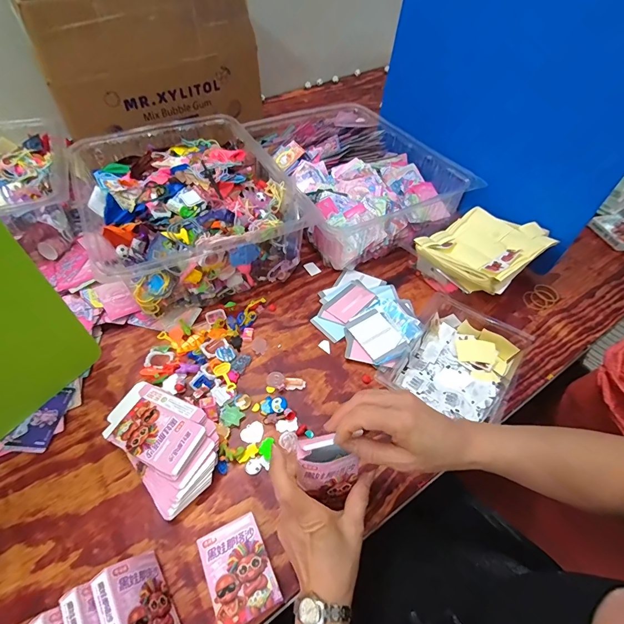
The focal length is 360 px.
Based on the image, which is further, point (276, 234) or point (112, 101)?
point (112, 101)

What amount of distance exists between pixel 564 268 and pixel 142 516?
838mm

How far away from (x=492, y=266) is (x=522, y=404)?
0.23m

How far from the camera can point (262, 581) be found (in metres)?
0.38

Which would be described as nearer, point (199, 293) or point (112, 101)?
point (199, 293)

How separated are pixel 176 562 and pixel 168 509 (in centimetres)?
5.5

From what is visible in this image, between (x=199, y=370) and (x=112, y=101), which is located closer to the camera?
(x=199, y=370)

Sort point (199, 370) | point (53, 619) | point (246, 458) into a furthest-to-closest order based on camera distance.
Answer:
point (199, 370) > point (246, 458) > point (53, 619)

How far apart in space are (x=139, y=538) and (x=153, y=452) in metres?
0.10

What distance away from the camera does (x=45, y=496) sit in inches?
17.49

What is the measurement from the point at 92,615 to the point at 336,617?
225 millimetres

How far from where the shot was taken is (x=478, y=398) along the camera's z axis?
51.3 cm

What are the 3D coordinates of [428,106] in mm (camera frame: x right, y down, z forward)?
(239, -419, 732)

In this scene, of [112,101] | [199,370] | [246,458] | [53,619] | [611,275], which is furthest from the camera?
[112,101]

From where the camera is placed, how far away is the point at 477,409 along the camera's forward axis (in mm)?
507

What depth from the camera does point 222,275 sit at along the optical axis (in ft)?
1.99

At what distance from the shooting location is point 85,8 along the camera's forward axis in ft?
2.26

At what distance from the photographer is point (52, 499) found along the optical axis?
442 mm

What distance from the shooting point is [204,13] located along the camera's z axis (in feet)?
2.62

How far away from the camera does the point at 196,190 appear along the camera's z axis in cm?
62.5

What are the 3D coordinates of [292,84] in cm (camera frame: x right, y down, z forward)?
(-8.0, -94.8, 149.4)

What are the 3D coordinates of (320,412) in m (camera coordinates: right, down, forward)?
(0.012, 0.146, 0.520)

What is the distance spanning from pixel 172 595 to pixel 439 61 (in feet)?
3.12
